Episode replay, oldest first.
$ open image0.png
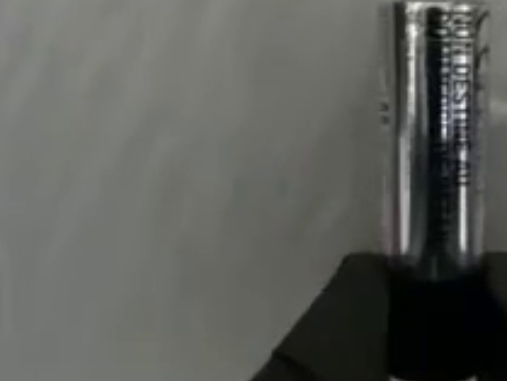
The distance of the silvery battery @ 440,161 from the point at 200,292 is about 1.7 inches.
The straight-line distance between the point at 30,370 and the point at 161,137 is 1.6 inches.
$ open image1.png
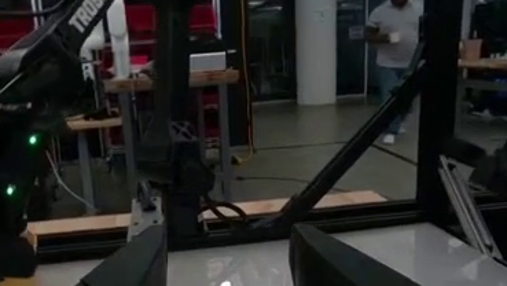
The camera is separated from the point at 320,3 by 208.3 inches.
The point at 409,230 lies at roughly 26.5 inches from the camera.
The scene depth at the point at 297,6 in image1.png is 205.7 inches.
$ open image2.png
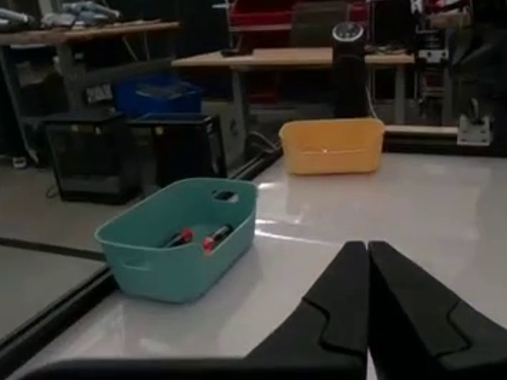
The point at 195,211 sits 21.0 inches from the camera.
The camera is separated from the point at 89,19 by 156.9 inches.
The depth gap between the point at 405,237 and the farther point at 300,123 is 10.5 inches.
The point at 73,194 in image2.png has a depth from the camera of 126.5 inches.
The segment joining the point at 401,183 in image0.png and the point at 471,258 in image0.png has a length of 0.5 inches.
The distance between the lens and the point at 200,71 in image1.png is 105.1 inches.
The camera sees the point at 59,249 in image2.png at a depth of 97.8 inches.
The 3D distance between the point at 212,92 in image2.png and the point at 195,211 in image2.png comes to 143.3 inches.
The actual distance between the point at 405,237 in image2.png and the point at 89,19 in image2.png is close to 160.5 inches.
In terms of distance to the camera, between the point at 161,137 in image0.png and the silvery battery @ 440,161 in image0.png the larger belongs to the point at 161,137 in image0.png.
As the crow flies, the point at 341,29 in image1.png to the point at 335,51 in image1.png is 9.9 inches.
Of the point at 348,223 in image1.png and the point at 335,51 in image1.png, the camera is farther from the point at 335,51 in image1.png.
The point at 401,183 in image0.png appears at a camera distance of 3.8 inches.
